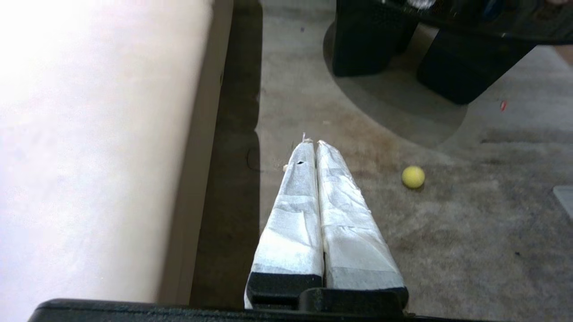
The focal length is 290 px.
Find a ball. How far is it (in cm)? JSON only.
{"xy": [413, 176], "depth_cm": 86.8}
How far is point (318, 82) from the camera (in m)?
1.156
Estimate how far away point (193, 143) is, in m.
0.450
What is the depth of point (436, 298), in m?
0.725
